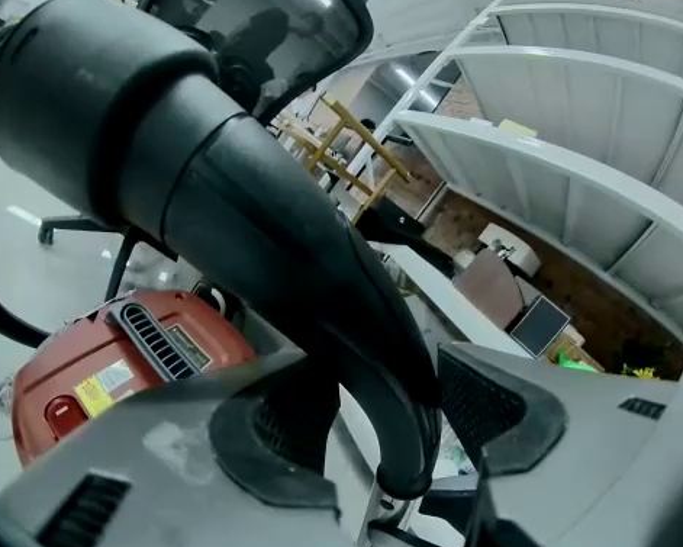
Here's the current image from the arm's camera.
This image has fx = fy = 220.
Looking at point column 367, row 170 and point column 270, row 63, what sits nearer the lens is point column 270, row 63.
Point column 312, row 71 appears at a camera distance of 15.9 inches.
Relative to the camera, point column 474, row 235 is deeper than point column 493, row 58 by 22.1 inches.
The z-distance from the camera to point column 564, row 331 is 21.2 inches.
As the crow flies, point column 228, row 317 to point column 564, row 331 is 39.1 inches.
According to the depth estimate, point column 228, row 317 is 14.5 inches from the camera.
